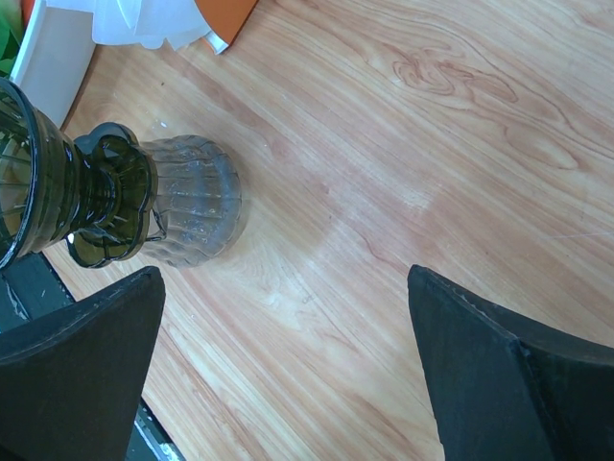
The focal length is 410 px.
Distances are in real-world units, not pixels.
Question: How far is it from point (387, 294) over to point (128, 178)?
Answer: 189 mm

Question: How far is it from point (611, 91) over to point (461, 335)?
Answer: 224 mm

Question: How far is it from point (472, 345) over to point (46, 238)?
Answer: 198 mm

Question: Could you check if point (46, 238) is closer to the camera than 90 mm? True or false?
Answer: false

